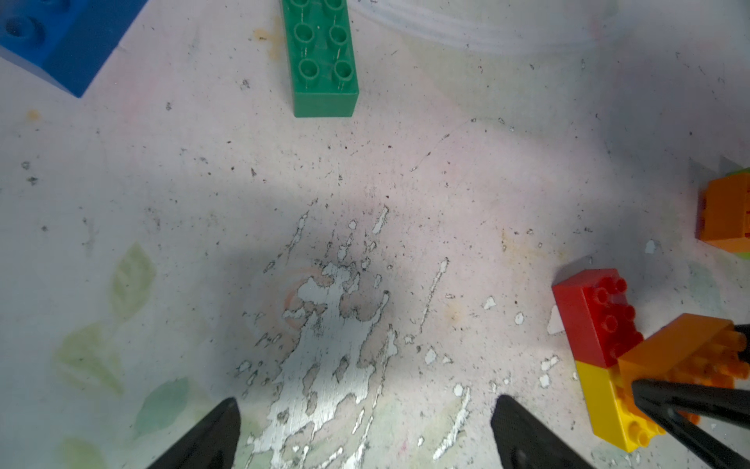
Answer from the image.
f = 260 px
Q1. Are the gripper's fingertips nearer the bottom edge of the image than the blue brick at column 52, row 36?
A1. Yes

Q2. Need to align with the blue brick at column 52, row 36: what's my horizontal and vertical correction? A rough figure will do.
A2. 121 millimeters to the left, then 112 millimeters up

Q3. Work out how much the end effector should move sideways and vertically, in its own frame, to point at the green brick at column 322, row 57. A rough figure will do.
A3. 21 millimeters to the left, then 108 millimeters up

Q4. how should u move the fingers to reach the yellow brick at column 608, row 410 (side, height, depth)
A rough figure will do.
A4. 144 millimeters to the right, then 60 millimeters down, then 36 millimeters forward

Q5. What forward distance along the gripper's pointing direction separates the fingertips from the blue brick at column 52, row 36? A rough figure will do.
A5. About 63 millimeters

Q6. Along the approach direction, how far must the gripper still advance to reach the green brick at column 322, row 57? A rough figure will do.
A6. About 89 millimeters

